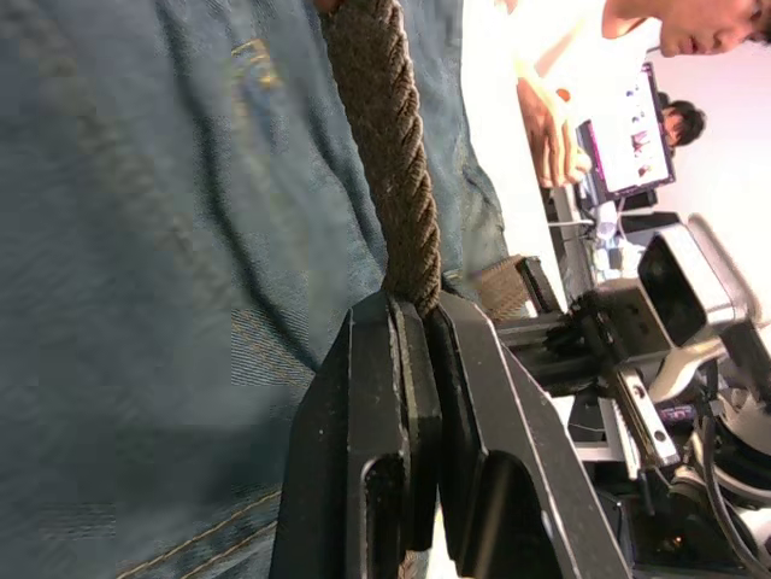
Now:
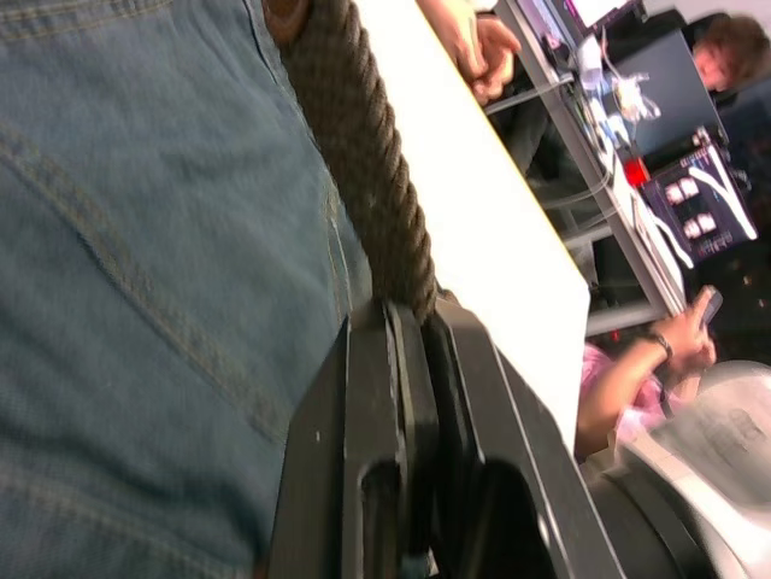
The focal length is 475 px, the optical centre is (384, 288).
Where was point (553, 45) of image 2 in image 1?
[582, 195]
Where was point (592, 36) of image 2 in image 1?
[611, 201]
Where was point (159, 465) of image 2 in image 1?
[356, 230]
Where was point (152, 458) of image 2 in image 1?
[353, 223]
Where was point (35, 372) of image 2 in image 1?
[319, 124]
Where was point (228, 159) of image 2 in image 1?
[421, 94]
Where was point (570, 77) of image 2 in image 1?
[589, 221]
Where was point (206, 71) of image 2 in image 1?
[422, 39]
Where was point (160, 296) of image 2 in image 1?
hidden
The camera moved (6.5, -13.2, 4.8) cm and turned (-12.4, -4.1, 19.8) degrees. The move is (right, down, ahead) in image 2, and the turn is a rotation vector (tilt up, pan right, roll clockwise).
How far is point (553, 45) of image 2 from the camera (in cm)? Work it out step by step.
Match in image 1: (582, 195)
Lens distortion: small
Corrected for the turn = (582, 195) rotated by (12.4, 4.1, -19.8) degrees = (574, 1)
Shift in y = 1 - 45 = -44 px
Pixels from centre = 1 - 288 = -287 px
Depth = (focal length * move down - pixels from centre * move ahead) / shift = (475 * (-13.2) - (-287) * 4.8) / (-44) = (-6270 - (-1377.6)) / (-44) = -4892.4 / (-44) = 111.2 cm
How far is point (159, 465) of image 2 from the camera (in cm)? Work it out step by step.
Match in image 1: (356, 230)
Lens distortion: small
Corrected for the turn = (356, 230) rotated by (12.4, 4.1, -19.8) degrees = (352, 131)
Shift in y = 131 - 465 = -334 px
Pixels from centre = 131 - 288 = -157 px
Depth = (focal length * move down - pixels from centre * move ahead) / shift = (475 * (-13.2) - (-157) * 4.8) / (-334) = (-6270 - (-753.6)) / (-334) = -5516.4 / (-334) = 16.5 cm
